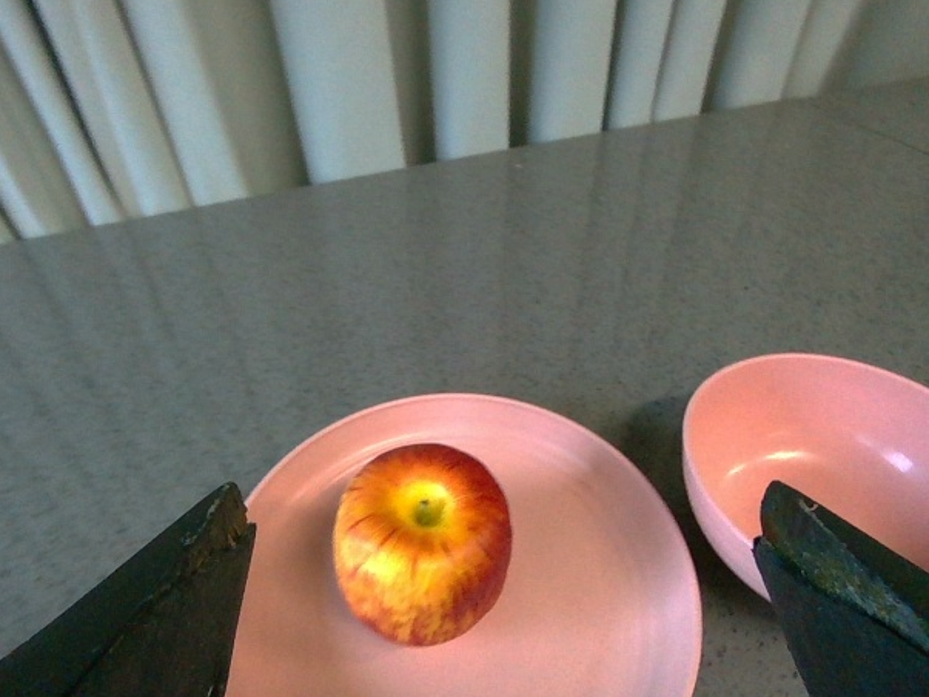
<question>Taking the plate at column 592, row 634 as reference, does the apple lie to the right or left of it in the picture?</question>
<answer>left</answer>
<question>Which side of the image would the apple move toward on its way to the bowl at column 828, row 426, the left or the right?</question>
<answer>right</answer>
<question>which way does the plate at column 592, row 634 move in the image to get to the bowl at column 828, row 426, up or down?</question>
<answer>up</answer>
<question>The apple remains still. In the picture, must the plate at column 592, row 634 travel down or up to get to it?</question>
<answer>up</answer>
